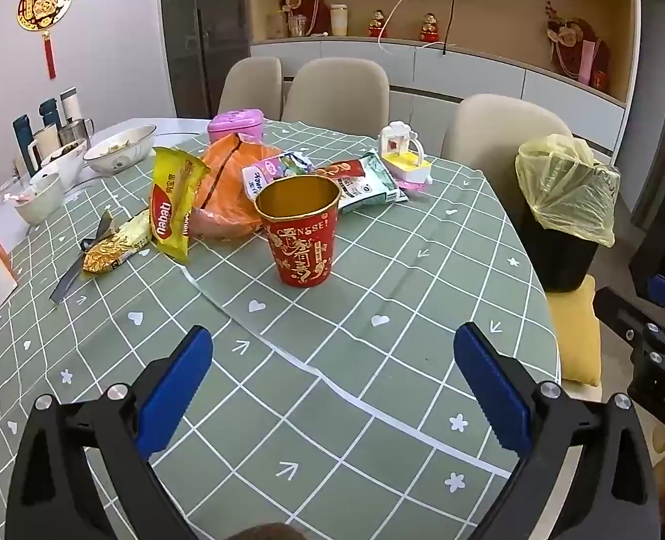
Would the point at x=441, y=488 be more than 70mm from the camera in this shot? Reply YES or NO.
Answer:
YES
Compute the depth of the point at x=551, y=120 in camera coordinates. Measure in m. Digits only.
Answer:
0.498
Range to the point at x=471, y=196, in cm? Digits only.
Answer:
38.6
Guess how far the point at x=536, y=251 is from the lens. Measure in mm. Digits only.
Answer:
504
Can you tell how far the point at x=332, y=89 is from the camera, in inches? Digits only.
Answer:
37.0
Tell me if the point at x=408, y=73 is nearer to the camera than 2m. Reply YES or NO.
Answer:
YES
